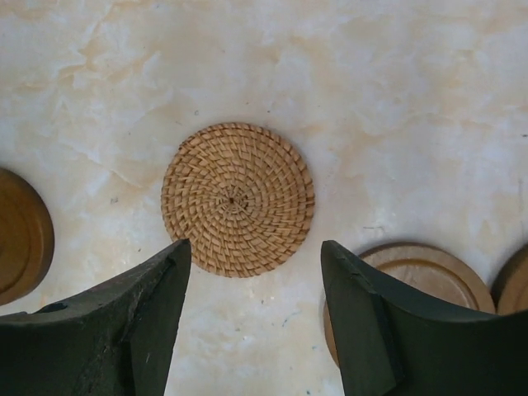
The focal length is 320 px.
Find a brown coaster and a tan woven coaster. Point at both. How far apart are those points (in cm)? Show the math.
Brown coaster: pixel (26, 227), depth ~ 23.8 cm
Tan woven coaster: pixel (237, 191), depth ~ 22.1 cm
Gap in the image plane ~ 16.0 cm
Depth gap = 23.8 - 22.1 = 1.7 cm
Straight-line distance = sqrt(gap in the image plane**2 + depth gap**2) = sqrt(16.0**2 + 1.7**2) = 16.1 cm
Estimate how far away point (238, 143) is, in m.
0.22
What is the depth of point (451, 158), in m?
0.21
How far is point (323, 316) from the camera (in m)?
0.22
